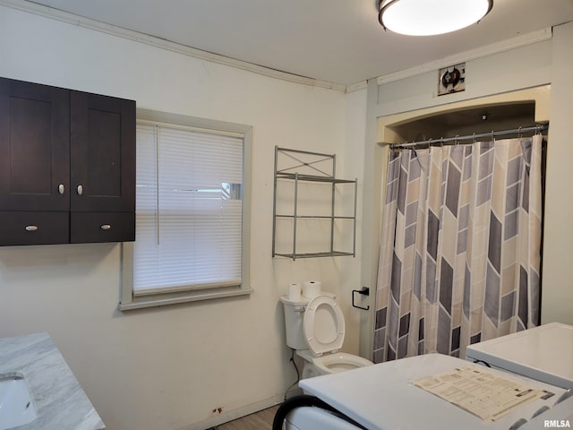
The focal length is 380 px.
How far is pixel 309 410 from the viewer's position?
1223mm

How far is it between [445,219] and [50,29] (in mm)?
2625

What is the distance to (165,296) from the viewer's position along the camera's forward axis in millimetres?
2441

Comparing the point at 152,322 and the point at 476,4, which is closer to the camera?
the point at 476,4

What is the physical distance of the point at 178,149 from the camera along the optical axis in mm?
2457

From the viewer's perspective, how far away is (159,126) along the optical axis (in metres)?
2.38

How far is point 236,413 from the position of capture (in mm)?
2727

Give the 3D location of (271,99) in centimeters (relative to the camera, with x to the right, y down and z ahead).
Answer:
(-11, -86, 287)

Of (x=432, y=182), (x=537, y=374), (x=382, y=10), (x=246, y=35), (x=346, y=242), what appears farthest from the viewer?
(x=346, y=242)

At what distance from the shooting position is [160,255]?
7.92 ft

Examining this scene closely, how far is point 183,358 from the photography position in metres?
2.50

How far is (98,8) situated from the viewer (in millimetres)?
1990

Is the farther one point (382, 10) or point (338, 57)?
point (338, 57)

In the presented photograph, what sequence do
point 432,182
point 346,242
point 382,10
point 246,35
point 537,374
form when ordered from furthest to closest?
point 346,242
point 432,182
point 246,35
point 382,10
point 537,374

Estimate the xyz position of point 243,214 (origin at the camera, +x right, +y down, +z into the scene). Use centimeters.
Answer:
(-30, 0, 274)

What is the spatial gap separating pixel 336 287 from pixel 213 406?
1.34 meters

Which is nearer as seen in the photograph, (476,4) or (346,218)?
(476,4)

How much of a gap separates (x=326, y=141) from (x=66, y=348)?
91.3 inches

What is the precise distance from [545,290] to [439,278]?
66cm

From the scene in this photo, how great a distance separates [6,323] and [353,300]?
2.35 meters

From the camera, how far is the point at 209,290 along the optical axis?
262 centimetres

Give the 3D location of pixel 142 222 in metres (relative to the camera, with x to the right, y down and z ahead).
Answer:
(-0.88, 0.05, 2.34)

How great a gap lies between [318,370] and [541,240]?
162 cm
